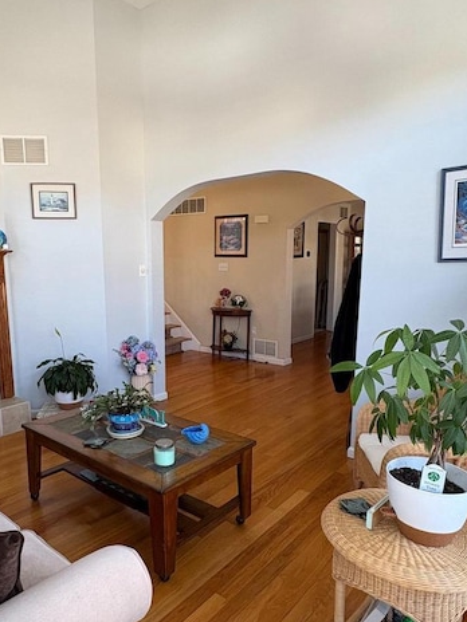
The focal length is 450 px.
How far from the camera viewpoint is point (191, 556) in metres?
2.16

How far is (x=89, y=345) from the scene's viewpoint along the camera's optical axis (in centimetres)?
420

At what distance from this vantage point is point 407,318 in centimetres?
309

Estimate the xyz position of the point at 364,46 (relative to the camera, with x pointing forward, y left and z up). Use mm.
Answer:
(3113, -823, 1696)

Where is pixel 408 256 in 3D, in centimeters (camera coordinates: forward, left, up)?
(305, -111, 34)

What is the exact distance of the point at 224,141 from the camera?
3.89 m

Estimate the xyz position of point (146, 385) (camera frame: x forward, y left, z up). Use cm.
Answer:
(381, 76, -65)

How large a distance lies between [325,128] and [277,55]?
72cm

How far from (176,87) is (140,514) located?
3.59 metres

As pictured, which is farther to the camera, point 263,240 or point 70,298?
point 263,240

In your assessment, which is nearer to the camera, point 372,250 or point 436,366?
point 436,366

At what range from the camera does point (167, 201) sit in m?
4.37

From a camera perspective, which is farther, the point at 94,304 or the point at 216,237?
the point at 216,237

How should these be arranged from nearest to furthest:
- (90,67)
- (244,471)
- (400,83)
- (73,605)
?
(73,605)
(244,471)
(400,83)
(90,67)

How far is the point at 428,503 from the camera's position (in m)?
1.28

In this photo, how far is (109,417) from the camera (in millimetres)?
2414

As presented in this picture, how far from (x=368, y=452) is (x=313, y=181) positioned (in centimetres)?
415

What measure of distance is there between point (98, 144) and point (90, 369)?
2.02 meters

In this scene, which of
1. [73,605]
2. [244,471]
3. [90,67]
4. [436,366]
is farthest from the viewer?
[90,67]

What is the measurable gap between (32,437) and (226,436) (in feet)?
3.70

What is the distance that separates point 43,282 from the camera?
4.07 m

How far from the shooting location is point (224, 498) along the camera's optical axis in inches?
107

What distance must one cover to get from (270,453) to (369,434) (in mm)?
1050
